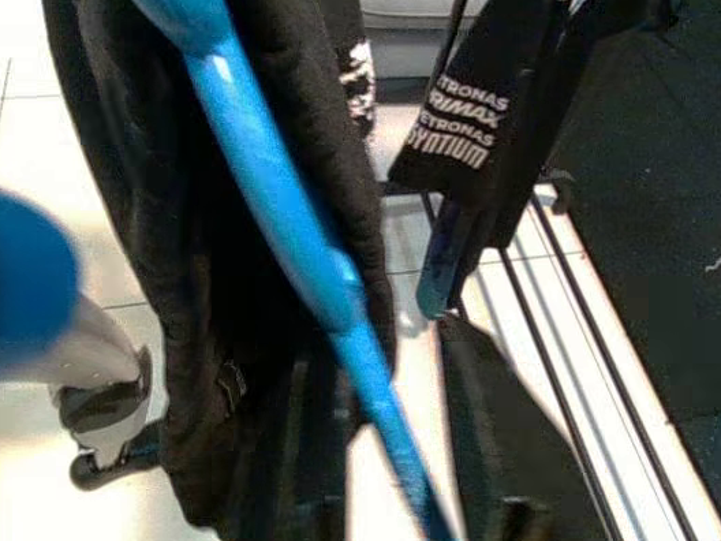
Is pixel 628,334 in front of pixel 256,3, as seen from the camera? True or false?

False.

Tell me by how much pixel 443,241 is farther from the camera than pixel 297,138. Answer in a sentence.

It's 65.4cm farther away.

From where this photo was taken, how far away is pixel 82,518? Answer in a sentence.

It's roughly 68.1cm from the lens.

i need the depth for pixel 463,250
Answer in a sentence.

The depth is 70.3cm.

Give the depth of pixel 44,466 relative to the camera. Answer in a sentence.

The depth is 70.5cm.

